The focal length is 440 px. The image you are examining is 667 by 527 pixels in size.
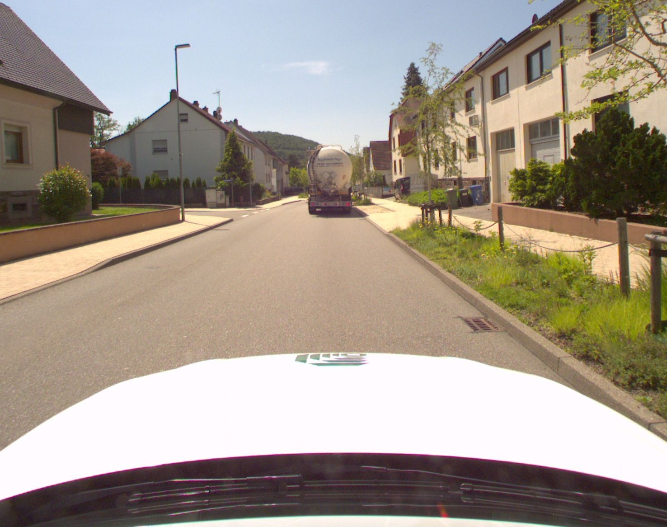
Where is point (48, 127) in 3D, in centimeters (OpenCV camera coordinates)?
(-1068, -499, 1554)

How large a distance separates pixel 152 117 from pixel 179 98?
10.9ft

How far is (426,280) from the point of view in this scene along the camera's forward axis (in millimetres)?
7361

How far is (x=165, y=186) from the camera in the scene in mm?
33699

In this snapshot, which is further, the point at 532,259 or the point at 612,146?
the point at 612,146

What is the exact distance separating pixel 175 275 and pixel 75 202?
7.48 metres

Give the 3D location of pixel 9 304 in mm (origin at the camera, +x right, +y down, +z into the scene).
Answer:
(-4590, 554, 6299)

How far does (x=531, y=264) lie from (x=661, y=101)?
7721 mm

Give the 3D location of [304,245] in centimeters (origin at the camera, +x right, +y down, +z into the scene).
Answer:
(-81, -54, 1226)

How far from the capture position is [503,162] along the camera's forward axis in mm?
22024

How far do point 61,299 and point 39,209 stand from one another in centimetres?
1138

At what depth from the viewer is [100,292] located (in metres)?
6.95

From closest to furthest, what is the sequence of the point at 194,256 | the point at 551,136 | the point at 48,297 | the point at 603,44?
the point at 603,44 → the point at 48,297 → the point at 194,256 → the point at 551,136

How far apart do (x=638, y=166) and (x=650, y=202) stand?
87cm

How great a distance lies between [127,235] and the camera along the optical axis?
14.4 metres

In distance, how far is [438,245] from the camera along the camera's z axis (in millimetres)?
10047

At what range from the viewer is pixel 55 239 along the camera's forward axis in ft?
35.3

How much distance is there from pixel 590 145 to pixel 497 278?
534 cm

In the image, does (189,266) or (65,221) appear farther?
(65,221)

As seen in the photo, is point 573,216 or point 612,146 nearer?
point 612,146

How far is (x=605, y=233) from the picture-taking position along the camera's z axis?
31.1 feet

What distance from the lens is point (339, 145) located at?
23317 mm

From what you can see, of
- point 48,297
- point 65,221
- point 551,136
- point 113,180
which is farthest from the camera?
point 113,180
